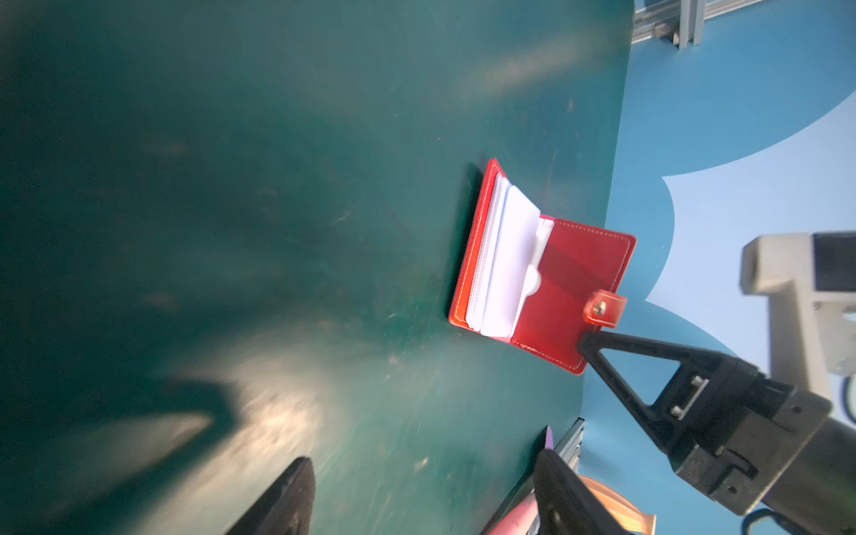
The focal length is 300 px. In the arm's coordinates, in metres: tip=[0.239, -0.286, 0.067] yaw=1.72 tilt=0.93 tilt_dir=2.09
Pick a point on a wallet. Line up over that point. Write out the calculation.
Wallet: pixel (536, 266)
Going straight down, the gripper lands at: (328, 396)
Error right in the image ≈ 0.168 m
Error up in the image ≈ 0.036 m
Image right, in the arm's axes = (cos(yaw), sin(yaw)) = (cos(1.72), sin(1.72)) = (-0.149, 0.989)
Image up, in the arm's axes = (-sin(yaw), cos(yaw)) = (-0.989, -0.149)
Move = error right * image right + error up * image up = 0.168 * (-0.149, 0.989) + 0.036 * (-0.989, -0.149) = (-0.061, 0.161) m
Goal = tip + move = (0.239, -0.286) + (-0.061, 0.161) = (0.178, -0.125) m
Distance to move = sqrt((-0.061)^2 + 0.161^2) = 0.172 m
Already lined up (within 0.02 m)? 0.172 >= 0.02, so no
